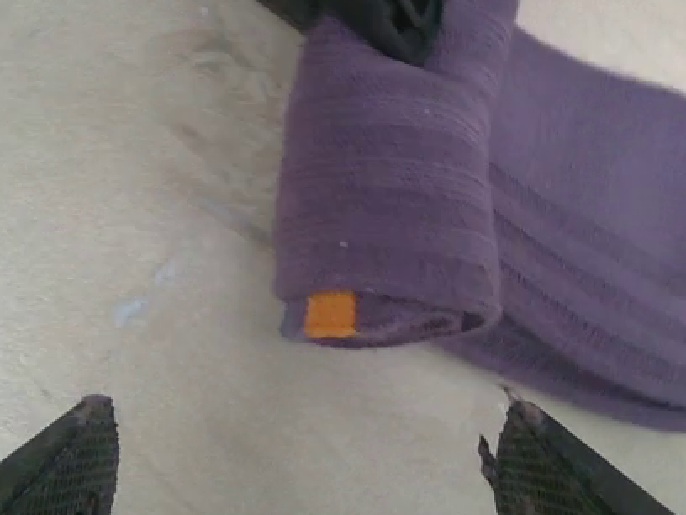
Q: distance from the spot at (562, 414) to the spot at (337, 273)? Report lengths in millimeters.
A: 86 mm
Q: Length of the straight line joining the spot at (293, 475) and the spot at (264, 492)? Report lengths in millimeters.
A: 7 mm
Q: dist the spot at (533, 345) to the spot at (491, 424)? Report lengths in millimeters.
A: 23 mm
Q: Tell me the distance from the viewpoint to the spot at (562, 414). Report lengths in millimeters.
A: 178 mm
